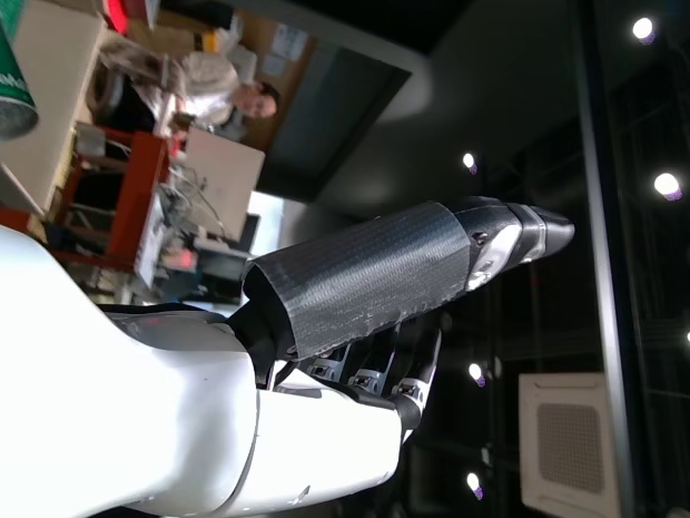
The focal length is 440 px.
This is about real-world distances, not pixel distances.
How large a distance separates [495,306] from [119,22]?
386.5 centimetres

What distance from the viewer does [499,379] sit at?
165.59 inches

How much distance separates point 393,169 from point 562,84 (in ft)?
6.36

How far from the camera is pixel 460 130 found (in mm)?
4343

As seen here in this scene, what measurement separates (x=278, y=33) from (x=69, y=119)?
158.94 inches

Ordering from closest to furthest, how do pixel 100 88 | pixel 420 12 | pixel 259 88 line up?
pixel 100 88 → pixel 259 88 → pixel 420 12

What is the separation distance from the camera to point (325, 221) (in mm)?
5602

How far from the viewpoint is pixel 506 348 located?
4324 millimetres

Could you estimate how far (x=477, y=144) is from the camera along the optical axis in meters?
4.49

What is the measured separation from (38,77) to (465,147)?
179.10 inches

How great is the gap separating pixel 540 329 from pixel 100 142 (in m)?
3.79

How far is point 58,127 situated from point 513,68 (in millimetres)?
3849

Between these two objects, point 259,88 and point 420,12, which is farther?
point 420,12

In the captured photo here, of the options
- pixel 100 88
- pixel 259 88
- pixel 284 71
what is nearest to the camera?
pixel 100 88

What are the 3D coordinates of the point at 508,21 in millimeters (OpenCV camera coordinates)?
(1193, -1737, 3175)

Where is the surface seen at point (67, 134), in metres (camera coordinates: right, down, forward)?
(-0.256, -0.115, 0.401)

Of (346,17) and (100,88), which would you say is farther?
(346,17)

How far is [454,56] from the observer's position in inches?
139.41

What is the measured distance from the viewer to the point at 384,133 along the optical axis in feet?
14.85

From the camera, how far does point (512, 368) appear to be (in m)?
4.21

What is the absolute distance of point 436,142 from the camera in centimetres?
452.6

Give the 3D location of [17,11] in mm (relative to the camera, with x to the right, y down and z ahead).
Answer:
(-259, -196, 346)
